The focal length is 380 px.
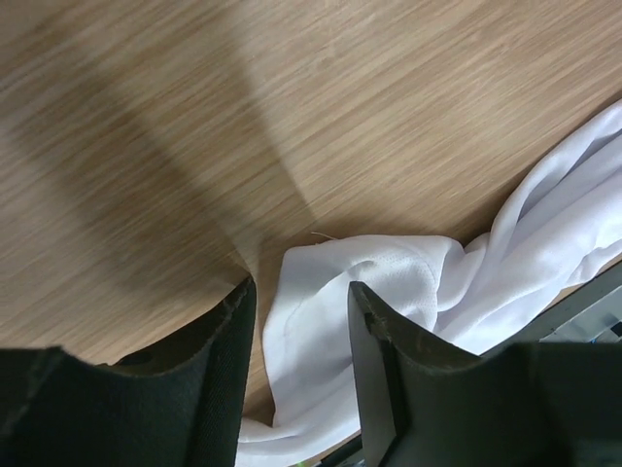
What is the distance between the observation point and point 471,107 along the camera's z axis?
138mm

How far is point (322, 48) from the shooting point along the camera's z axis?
0.097 metres

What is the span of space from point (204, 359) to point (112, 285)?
2.49 inches

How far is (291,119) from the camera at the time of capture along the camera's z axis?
0.351 feet

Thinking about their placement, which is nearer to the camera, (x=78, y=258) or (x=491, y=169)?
(x=78, y=258)

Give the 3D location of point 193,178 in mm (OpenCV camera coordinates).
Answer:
(-33, -16, 106)

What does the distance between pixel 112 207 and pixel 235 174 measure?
34mm

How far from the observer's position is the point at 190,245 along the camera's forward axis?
0.122 m

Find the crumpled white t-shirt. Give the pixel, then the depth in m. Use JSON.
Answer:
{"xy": [407, 277], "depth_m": 0.153}

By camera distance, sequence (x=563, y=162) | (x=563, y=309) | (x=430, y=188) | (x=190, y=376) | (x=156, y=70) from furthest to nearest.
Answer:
(x=563, y=309), (x=563, y=162), (x=430, y=188), (x=156, y=70), (x=190, y=376)

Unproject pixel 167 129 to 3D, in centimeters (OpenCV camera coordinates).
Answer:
(-3.5, -2.6, 9.3)

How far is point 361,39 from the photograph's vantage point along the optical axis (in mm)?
100

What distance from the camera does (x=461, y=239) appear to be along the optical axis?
0.686ft

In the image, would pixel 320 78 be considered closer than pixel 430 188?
Yes

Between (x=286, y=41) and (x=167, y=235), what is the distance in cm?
6.5

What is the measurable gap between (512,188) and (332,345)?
0.127 m

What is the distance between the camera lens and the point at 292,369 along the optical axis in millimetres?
217

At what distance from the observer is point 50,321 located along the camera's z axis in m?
0.117
